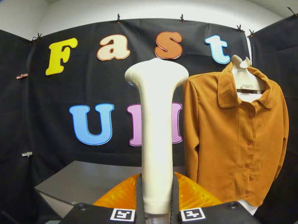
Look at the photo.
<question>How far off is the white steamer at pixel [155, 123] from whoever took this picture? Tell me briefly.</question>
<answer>I'd say 13.2 centimetres.</answer>
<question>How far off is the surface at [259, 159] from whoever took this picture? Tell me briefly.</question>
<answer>I'd say 35.6 centimetres.</answer>
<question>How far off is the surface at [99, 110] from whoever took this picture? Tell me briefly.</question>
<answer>I'd say 87.4 centimetres.</answer>
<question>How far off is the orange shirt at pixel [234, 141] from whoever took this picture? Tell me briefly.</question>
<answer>I'd say 37.2 centimetres.</answer>
